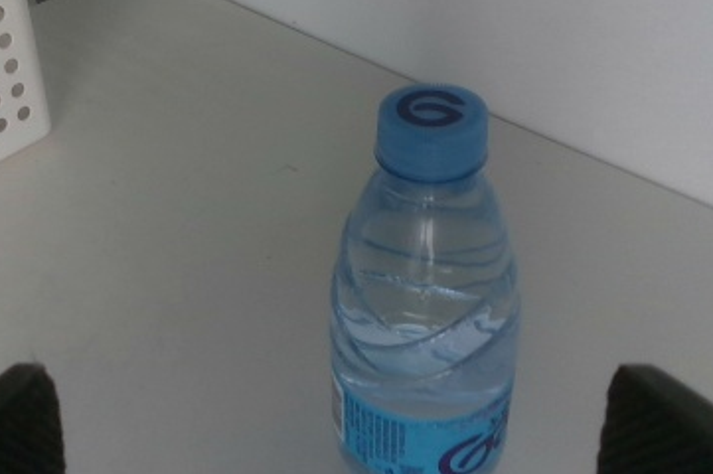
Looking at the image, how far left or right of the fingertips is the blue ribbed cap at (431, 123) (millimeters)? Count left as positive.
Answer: -32
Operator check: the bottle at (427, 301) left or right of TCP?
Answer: right
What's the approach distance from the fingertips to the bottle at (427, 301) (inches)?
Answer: 5
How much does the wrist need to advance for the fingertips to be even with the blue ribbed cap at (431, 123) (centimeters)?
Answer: 14
